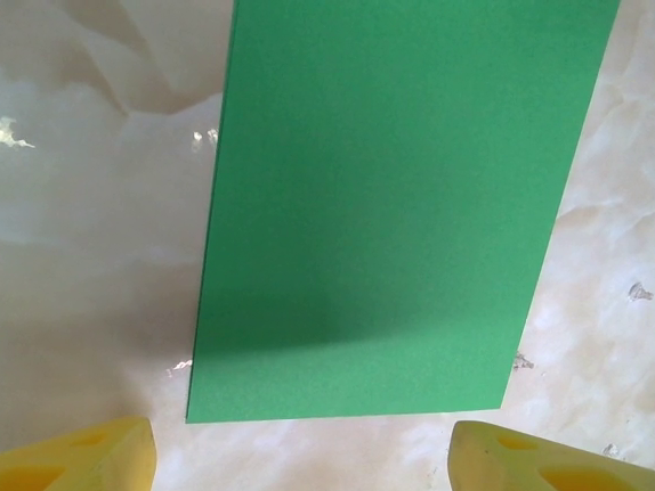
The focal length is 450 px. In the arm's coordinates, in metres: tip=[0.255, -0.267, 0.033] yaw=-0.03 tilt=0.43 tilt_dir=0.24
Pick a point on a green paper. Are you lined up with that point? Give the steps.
Green paper: pixel (399, 133)
Spot straight below the gripper: (269, 389)
Error right in the image ≈ 0.032 m
Error up in the image ≈ 0.060 m
Image right, in the arm's axes = (cos(yaw), sin(yaw)) = (cos(-0.03), sin(-0.03)) = (1.000, -0.030)
Image up, in the arm's axes = (-sin(yaw), cos(yaw)) = (0.030, 1.000)
Move = error right × image right + error up × image up = 0.032 × (1.000, -0.030) + 0.060 × (0.030, 1.000) = (0.034, 0.059) m
Goal = tip + move = (0.255, -0.267) + (0.034, 0.059) = (0.289, -0.208) m
Length of the move = √(0.034² + 0.059²) = 0.068 m
Lined up (within 0.02 m)? 0.068 ≥ 0.02, so no
